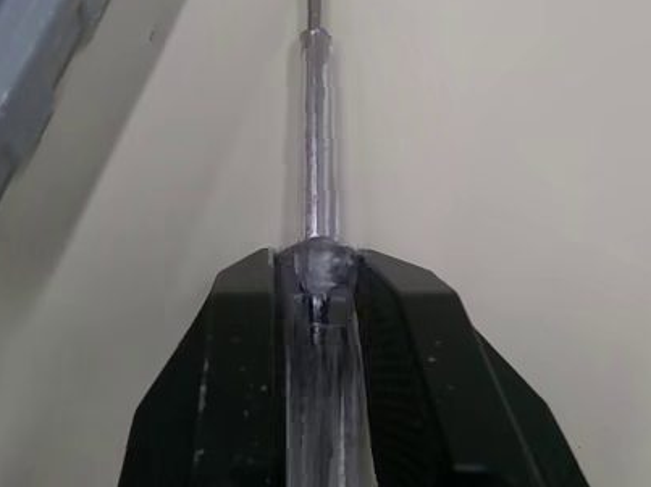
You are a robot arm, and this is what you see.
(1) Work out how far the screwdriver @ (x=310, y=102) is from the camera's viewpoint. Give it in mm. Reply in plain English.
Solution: It's 109 millimeters away.
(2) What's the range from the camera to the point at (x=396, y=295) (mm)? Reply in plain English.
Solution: Around 80 millimeters.
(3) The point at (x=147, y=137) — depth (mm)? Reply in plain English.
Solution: Maybe 103 millimeters.
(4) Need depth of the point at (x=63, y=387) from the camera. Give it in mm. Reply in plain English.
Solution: Estimated at 93 millimeters.
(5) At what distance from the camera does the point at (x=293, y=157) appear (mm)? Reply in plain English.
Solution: It's about 107 millimeters away.
